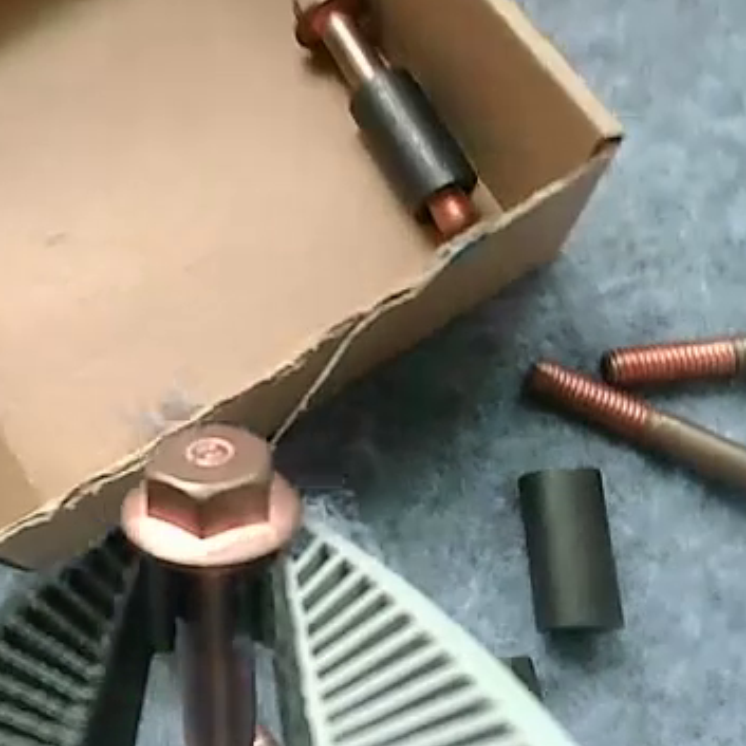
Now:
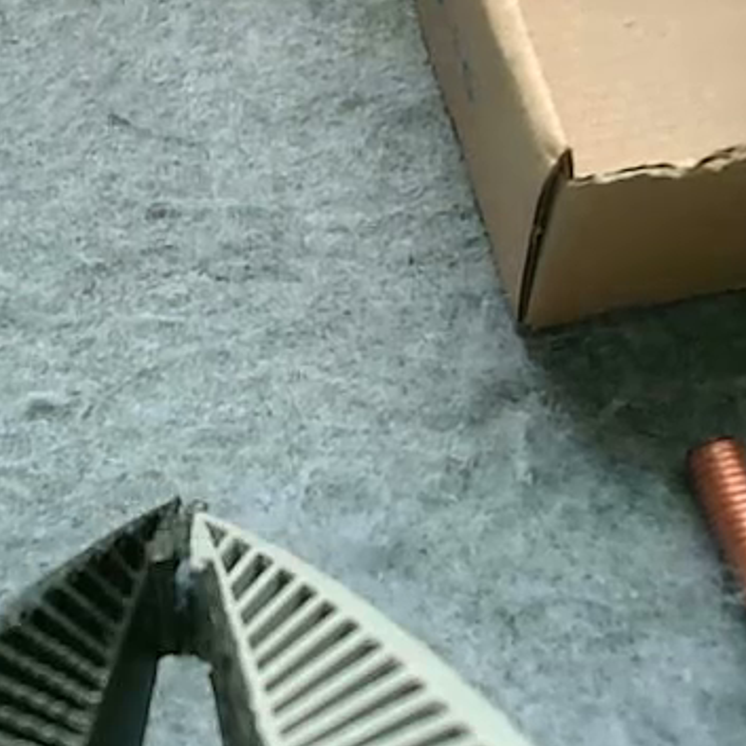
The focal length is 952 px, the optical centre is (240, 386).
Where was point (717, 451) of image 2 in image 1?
hidden
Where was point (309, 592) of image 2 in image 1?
on the gripper
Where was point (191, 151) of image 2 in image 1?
out of view
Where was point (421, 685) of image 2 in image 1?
on the gripper
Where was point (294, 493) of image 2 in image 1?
out of view
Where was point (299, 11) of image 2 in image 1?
out of view
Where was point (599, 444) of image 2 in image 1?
hidden
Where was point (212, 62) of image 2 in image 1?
out of view
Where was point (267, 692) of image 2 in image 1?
on the gripper
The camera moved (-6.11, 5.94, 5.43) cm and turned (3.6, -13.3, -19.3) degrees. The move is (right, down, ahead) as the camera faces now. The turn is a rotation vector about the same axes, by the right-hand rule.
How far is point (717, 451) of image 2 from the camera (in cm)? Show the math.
In image 1: hidden, so can't triangulate
Depth by eye ≈ 15.5 cm
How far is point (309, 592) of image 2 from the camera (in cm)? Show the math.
In image 1: it moves with the camera, so can't triangulate
Depth by eye ≈ 11.0 cm
